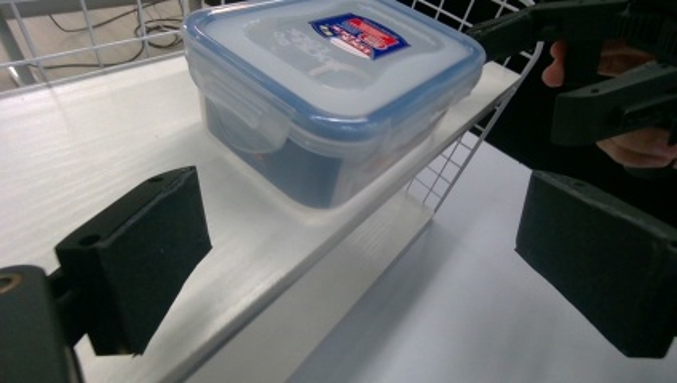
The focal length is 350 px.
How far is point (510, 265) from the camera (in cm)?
41.1
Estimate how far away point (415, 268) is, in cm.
38.1
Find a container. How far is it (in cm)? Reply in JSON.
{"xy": [332, 77], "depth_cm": 12.4}
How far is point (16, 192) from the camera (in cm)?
12.5
